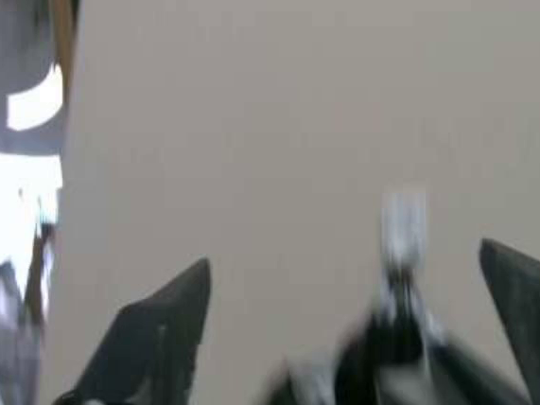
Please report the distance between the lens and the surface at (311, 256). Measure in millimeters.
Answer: 456 mm
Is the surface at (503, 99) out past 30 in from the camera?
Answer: no
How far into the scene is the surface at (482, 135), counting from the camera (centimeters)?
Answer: 38.1 cm
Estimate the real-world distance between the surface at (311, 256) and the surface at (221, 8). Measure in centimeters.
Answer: 29.5 cm
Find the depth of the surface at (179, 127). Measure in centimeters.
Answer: 61.1 cm
